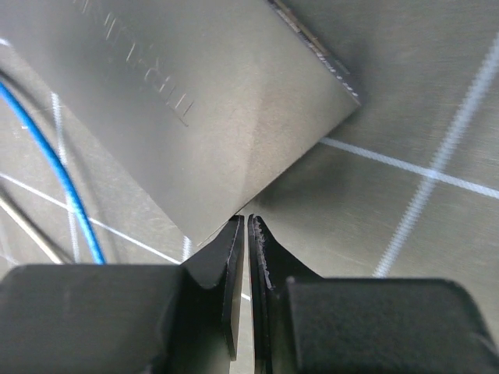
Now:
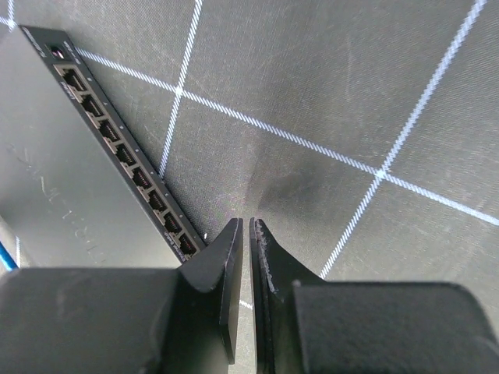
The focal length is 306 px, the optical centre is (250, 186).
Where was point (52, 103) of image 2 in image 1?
out of view
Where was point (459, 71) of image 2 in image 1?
out of view
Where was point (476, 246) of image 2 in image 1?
out of view
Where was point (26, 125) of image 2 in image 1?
out of view
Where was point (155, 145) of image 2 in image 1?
out of view
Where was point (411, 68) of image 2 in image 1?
out of view
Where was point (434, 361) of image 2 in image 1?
on the gripper
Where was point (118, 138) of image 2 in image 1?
out of view
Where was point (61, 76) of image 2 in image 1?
out of view
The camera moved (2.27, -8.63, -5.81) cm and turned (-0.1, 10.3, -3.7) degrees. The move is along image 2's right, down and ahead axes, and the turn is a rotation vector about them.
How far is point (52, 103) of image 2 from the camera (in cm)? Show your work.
Match in image 1: out of view, so can't triangulate
Depth ≈ 14.5 cm
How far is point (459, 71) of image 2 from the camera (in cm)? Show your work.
Match in image 1: out of view, so can't triangulate
Depth ≈ 11.5 cm
